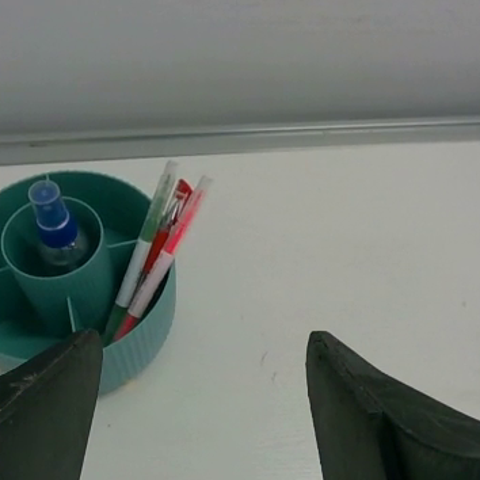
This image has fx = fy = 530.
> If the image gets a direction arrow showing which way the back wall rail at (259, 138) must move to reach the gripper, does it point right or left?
left
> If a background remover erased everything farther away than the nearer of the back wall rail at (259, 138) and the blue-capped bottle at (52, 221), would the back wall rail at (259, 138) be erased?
yes
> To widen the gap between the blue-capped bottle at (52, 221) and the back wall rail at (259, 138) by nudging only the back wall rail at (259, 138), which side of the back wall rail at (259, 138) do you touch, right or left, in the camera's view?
left
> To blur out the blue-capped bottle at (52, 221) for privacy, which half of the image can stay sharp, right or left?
right
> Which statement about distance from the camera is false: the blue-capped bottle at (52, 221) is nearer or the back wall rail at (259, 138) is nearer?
the back wall rail is nearer
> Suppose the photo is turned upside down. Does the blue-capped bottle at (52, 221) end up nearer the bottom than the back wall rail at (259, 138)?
no
